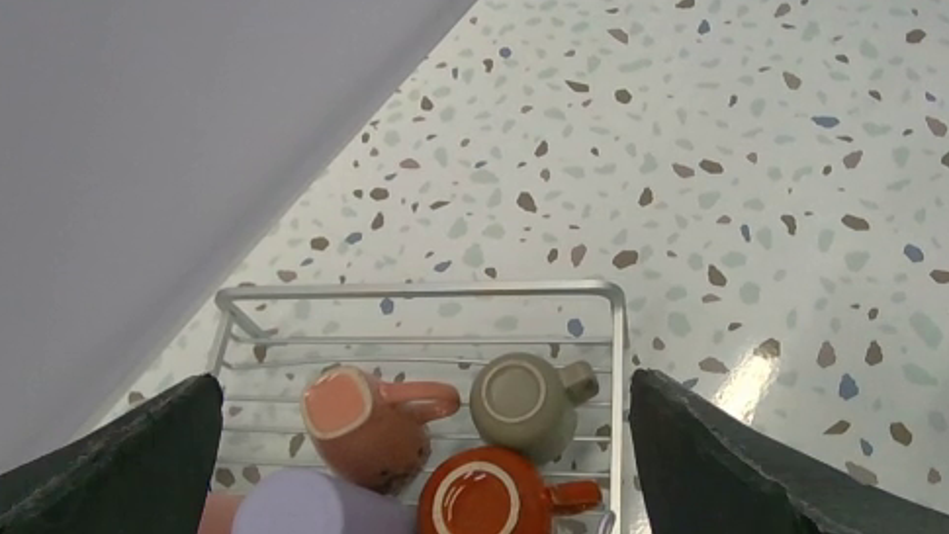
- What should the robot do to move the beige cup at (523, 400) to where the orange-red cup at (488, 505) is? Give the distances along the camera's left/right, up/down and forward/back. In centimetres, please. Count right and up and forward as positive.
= [-2.2, -5.3, -3.3]
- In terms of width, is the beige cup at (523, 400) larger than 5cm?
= yes
